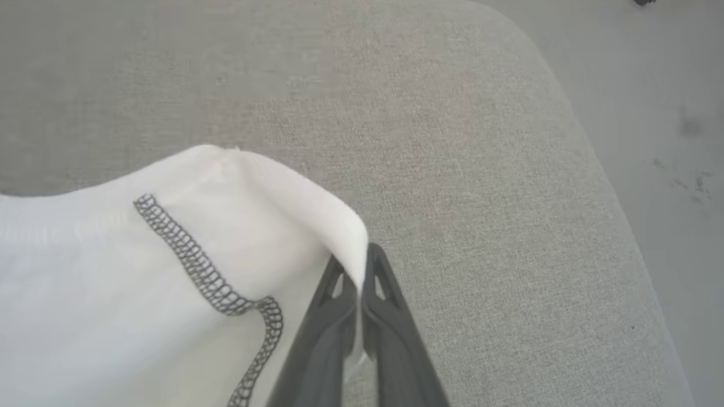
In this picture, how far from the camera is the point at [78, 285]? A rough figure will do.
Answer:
15 centimeters
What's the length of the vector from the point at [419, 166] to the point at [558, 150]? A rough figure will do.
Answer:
13 centimeters
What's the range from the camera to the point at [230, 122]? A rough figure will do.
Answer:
22 centimeters
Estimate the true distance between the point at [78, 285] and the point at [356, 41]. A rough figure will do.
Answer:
24 centimeters
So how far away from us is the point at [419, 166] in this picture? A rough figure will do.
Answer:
24 centimeters
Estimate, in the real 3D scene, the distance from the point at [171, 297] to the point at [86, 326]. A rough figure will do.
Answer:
4 centimeters
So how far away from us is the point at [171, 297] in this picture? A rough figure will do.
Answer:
15 centimeters
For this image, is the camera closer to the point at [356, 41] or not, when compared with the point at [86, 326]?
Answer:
no
